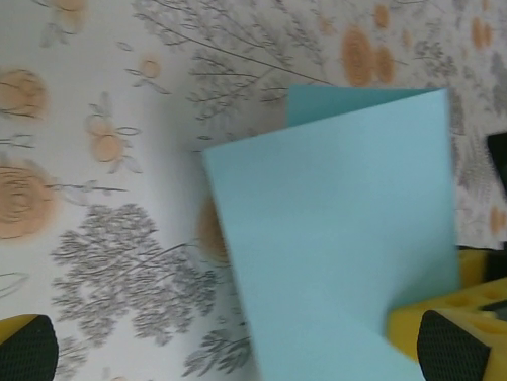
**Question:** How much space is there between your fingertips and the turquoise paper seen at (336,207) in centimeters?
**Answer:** about 8.2 cm

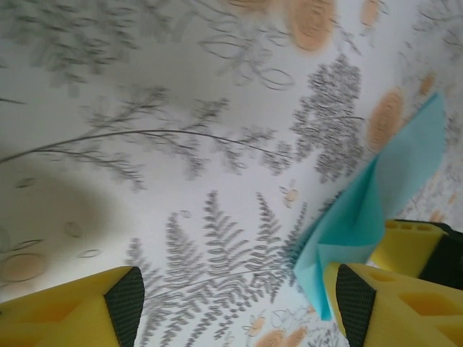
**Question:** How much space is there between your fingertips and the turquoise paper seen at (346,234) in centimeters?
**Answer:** about 14.5 cm

